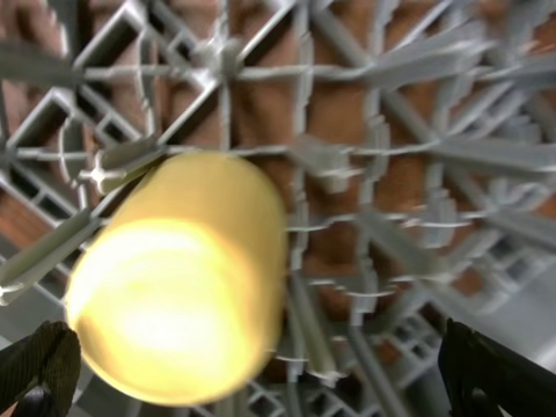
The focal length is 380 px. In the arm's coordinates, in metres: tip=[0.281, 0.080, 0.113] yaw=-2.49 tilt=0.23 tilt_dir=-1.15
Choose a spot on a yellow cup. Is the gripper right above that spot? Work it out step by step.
Yellow cup: at (178, 278)
Going straight down, the gripper lands at: (255, 330)
Error right in the picture ≈ -0.020 m
Error up in the picture ≈ 0.015 m
Picture right, in the arm's axes = (cos(yaw), sin(yaw)) = (cos(-2.49), sin(-2.49)) = (-0.795, -0.606)
Picture up, in the arm's axes = (-sin(yaw), cos(yaw)) = (0.606, -0.795)
Move = error right × picture right + error up × picture up = -0.020 × (-0.795, -0.606) + 0.015 × (0.606, -0.795) = (0.025, 0.000) m
Target = tip + move = (0.281, 0.080) + (0.025, 0.000) = (0.306, 0.080) m
Distance to move = √(0.025² + 0.000²) = 0.025 m
Lined up (within 0.02 m)? 0.025 ≥ 0.02, so no
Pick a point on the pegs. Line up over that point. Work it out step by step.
Pegs: at (45, 257)
Going straight down, the gripper lands at: (255, 330)
Error right in the picture ≈ -0.079 m
Error up in the picture ≈ 0.004 m
Picture right, in the arm's axes = (cos(yaw), sin(yaw)) = (cos(-2.49), sin(-2.49)) = (-0.795, -0.606)
Picture up, in the arm's axes = (-sin(yaw), cos(yaw)) = (0.606, -0.795)
Move = error right × picture right + error up × picture up = -0.079 × (-0.795, -0.606) + 0.004 × (0.606, -0.795) = (0.065, 0.045) m
Target = tip + move = (0.281, 0.080) + (0.065, 0.045) = (0.346, 0.125) m
Distance to move = √(0.065² + 0.045²) = 0.079 m
Lined up already (within 0.02 m)? 0.079 ≥ 0.02, so no
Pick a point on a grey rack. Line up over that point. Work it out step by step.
Grey rack: at (411, 151)
Going straight down, the gripper lands at: (255, 330)
Error right in the picture ≈ 0.087 m
Error up in the picture ≈ 0.039 m
Picture right, in the arm's axes = (cos(yaw), sin(yaw)) = (cos(-2.49), sin(-2.49)) = (-0.795, -0.606)
Picture up, in the arm's axes = (-sin(yaw), cos(yaw)) = (0.606, -0.795)
Move = error right × picture right + error up × picture up = 0.087 × (-0.795, -0.606) + 0.039 × (0.606, -0.795) = (-0.046, -0.084) m
Target = tip + move = (0.281, 0.080) + (-0.046, -0.084) = (0.235, -0.004) m
Distance to move = √((-0.046)² + (-0.084)²) = 0.096 m
Lined up already (within 0.02 m)? 0.096 ≥ 0.02, so no
